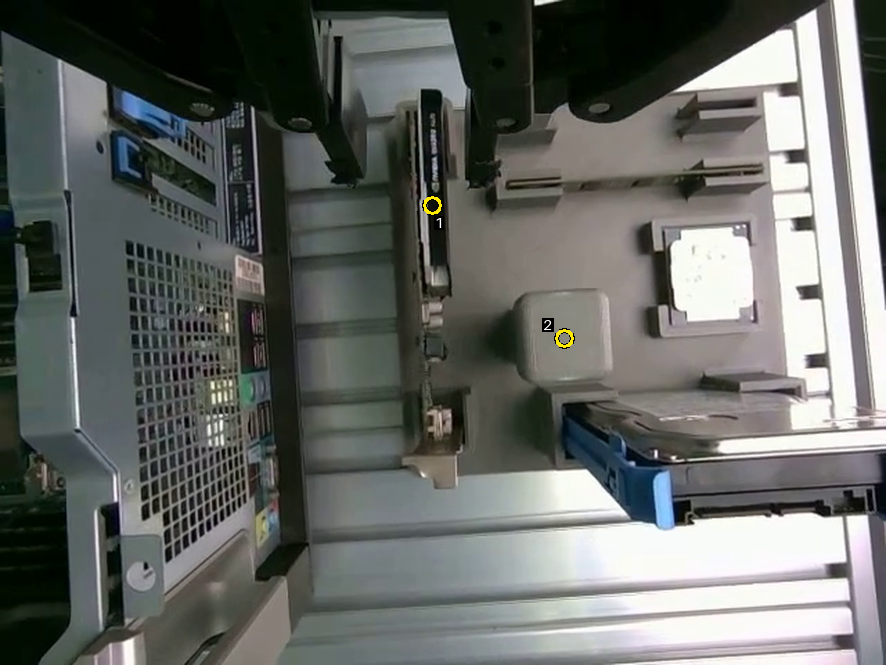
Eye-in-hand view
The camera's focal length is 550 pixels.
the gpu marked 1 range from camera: 238 mm
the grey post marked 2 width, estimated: 29 mm
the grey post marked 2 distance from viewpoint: 169 mm
